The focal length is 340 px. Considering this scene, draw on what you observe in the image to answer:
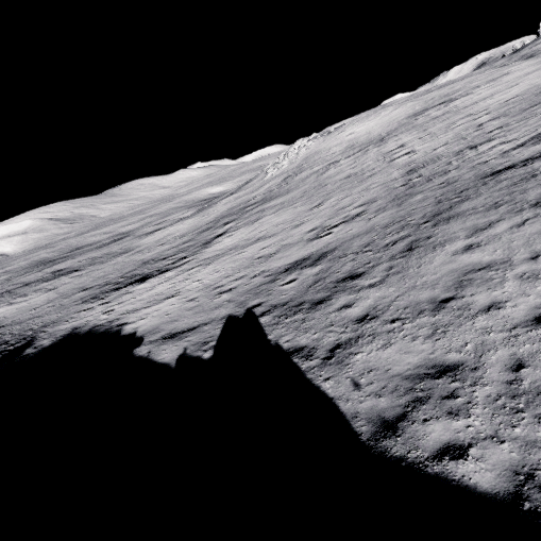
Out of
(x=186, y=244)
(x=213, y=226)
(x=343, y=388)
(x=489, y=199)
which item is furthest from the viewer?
(x=213, y=226)

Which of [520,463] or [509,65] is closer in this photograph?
[520,463]

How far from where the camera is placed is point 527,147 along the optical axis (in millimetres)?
15371

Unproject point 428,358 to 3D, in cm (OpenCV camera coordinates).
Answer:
(352, 196, 725)

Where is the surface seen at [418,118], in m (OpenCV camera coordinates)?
(14.50, -14.80, 33.68)

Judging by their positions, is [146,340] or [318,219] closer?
[146,340]

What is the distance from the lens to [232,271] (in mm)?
19071

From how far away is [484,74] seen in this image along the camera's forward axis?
136 ft

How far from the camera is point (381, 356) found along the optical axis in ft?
26.1

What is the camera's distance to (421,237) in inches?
496

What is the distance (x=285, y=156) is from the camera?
5002 centimetres

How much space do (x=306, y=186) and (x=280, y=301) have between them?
778 inches

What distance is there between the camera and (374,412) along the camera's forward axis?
6471 mm

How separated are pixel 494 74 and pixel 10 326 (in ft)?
173

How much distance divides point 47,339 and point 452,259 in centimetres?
2135

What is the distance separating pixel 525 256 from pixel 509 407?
520 cm

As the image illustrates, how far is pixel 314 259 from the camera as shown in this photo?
15.3 metres

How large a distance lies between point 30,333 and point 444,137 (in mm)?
30507

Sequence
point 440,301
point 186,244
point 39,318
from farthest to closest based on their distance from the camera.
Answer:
1. point 186,244
2. point 39,318
3. point 440,301

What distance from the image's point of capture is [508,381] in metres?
5.94

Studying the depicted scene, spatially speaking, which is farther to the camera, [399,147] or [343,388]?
[399,147]

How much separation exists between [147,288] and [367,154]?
2141 centimetres

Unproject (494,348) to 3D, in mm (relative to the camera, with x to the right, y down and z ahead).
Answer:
(4664, 1611, 6735)
